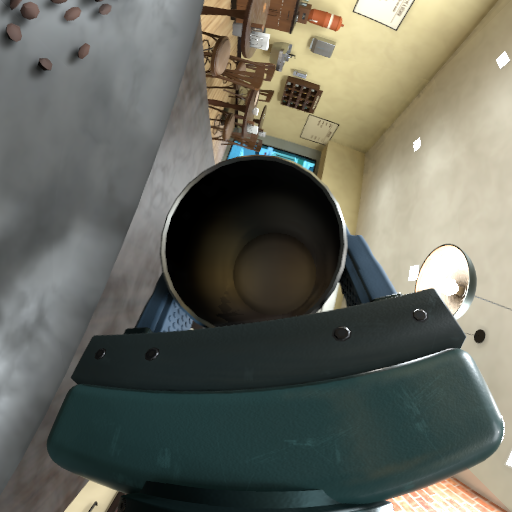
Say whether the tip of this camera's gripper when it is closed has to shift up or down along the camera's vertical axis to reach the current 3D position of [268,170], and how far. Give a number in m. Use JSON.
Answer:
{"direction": "up", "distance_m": 0.030}

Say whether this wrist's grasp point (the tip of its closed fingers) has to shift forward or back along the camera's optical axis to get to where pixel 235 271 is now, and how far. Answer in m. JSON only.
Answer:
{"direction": "forward", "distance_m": 0.046}

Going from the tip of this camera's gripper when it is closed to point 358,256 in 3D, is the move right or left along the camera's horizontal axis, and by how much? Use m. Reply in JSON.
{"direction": "right", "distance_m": 0.038}

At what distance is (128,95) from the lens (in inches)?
5.13

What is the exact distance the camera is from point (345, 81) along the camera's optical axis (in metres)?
3.640

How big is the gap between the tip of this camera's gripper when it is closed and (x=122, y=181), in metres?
0.105

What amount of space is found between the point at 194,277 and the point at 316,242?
0.075 metres

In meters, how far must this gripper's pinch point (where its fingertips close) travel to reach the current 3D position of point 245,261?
0.049

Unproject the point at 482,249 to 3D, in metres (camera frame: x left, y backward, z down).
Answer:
(-2.099, -1.753, -0.060)

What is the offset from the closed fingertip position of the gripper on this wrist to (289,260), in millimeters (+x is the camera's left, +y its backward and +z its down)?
(-21, -40, 12)

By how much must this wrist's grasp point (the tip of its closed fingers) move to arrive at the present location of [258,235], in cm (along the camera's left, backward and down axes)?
(0.2, -4.7, -0.7)

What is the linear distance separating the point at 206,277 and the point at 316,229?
6.7cm

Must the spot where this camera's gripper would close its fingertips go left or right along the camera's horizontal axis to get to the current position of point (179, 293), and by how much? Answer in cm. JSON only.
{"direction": "left", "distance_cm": 3.5}

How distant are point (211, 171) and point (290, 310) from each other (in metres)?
0.118

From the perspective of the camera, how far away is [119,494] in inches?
28.94

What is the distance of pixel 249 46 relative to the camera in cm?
144.6

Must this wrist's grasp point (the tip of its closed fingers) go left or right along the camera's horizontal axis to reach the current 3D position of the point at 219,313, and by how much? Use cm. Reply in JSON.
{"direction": "left", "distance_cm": 2.1}

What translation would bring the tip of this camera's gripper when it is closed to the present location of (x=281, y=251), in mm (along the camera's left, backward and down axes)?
(-16, -43, 5)

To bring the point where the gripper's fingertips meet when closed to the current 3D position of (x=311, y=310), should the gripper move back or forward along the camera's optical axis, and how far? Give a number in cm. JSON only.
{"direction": "back", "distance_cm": 6.4}

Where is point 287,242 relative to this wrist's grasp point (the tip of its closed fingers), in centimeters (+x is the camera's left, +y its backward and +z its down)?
(-2.0, -4.3, -0.2)
